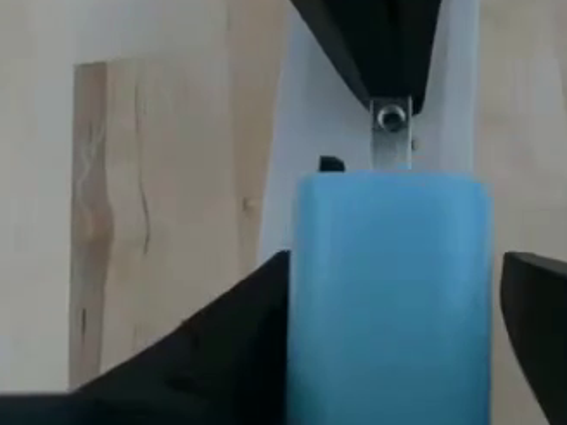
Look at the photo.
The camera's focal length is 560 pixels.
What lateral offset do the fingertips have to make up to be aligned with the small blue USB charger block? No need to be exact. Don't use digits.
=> left five millimetres
